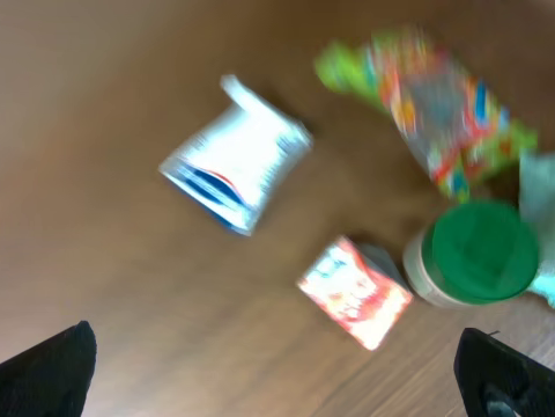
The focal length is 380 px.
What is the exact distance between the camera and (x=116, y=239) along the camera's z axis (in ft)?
1.187

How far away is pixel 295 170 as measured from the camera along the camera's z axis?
1.191ft

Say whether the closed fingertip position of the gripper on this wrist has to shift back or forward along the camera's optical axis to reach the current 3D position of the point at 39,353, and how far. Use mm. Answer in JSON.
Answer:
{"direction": "back", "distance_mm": 21}

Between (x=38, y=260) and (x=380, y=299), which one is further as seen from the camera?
(x=38, y=260)

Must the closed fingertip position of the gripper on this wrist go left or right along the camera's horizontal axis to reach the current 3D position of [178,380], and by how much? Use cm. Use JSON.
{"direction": "left", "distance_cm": 8.3}

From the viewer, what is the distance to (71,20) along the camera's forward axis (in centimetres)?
45.4

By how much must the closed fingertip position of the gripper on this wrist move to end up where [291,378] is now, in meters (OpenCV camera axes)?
(0.013, 0.105, 0.213)

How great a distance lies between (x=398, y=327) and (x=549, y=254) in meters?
0.124

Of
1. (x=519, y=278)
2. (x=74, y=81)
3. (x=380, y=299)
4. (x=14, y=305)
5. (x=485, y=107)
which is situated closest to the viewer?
(x=519, y=278)

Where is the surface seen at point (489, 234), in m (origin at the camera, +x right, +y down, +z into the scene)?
(0.138, 0.017, 0.243)

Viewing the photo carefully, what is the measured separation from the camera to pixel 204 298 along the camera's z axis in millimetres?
335

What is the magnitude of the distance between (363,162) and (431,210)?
7.5cm

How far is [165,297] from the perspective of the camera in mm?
339

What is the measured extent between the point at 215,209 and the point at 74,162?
179 millimetres

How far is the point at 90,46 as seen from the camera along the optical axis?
436 mm

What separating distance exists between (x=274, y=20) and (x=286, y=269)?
0.281m

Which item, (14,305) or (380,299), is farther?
(14,305)

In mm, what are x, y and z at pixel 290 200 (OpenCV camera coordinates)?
(13, -7, 354)

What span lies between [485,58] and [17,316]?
0.522m

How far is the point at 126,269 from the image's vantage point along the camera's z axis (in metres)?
0.351

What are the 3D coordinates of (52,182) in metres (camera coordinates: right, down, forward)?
(-0.235, -0.027, 0.389)

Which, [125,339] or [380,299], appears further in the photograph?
[125,339]

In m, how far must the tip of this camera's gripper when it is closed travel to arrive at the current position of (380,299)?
0.215

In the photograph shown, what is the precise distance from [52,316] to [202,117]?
240mm

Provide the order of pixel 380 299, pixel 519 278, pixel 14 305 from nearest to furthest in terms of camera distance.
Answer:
pixel 519 278
pixel 380 299
pixel 14 305

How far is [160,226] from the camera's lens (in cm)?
36.1

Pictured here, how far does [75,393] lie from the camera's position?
8.6cm
